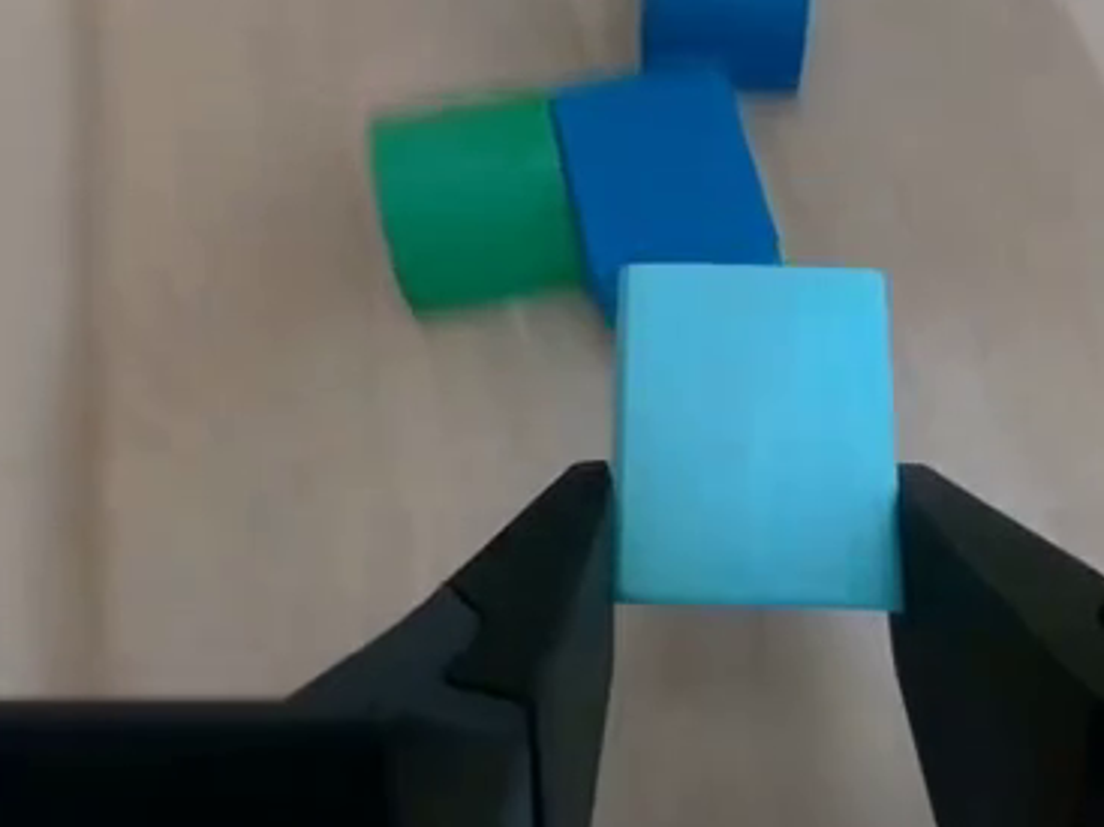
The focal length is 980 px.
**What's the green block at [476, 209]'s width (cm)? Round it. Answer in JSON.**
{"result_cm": 3}

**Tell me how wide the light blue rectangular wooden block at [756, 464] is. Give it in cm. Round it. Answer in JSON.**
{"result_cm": 3}

